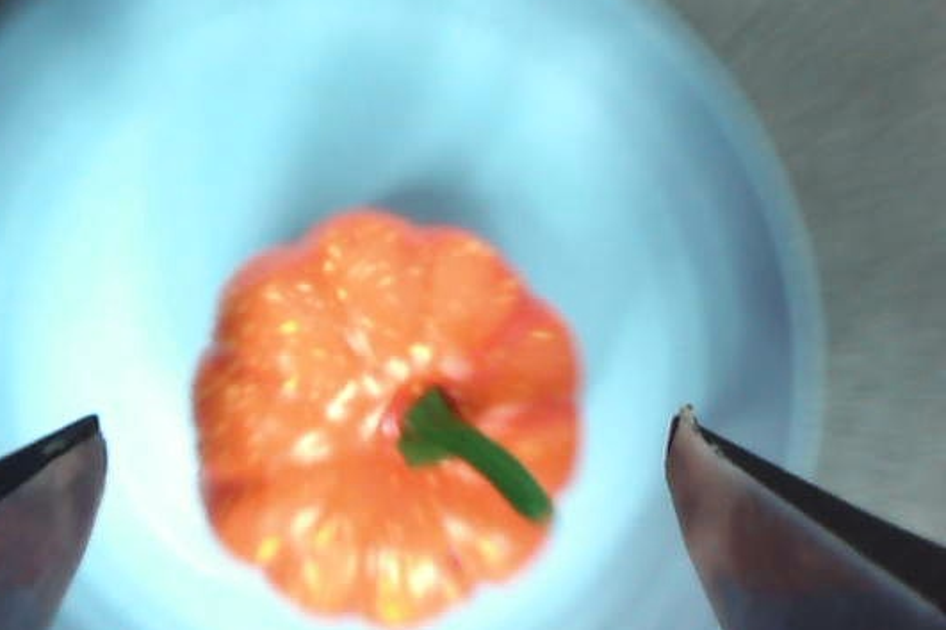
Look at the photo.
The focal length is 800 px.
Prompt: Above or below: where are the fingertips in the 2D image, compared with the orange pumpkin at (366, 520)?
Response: above

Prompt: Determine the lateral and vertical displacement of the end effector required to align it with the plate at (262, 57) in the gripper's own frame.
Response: left by 30 millimeters, up by 54 millimeters

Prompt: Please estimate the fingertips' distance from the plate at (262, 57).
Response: 100 millimeters

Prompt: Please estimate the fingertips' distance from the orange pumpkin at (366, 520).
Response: 16 millimeters

